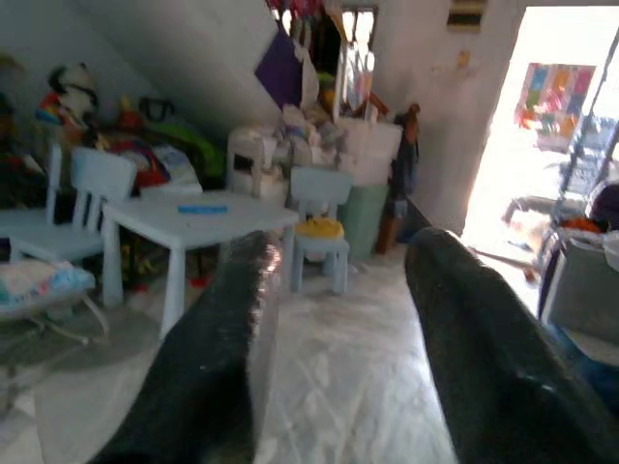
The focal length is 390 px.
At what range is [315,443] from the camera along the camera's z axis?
3.531ft

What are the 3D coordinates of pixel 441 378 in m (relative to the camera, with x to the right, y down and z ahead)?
(0.026, 0.029, 0.077)

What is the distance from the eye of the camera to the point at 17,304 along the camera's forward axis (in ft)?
3.196

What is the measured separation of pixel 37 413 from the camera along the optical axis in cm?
102.3

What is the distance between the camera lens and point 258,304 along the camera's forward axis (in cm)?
6.8

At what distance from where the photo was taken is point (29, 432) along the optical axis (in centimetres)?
97.3

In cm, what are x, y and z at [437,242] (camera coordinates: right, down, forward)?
(3.0, 0.3, 9.2)

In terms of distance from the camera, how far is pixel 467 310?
0.069 meters

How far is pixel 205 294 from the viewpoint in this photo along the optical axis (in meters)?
0.071

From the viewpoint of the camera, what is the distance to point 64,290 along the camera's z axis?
1050 millimetres

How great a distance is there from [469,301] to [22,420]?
1.283m

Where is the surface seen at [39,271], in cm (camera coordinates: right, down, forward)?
(-82.7, 13.1, 120.7)

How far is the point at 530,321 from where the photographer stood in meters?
0.064
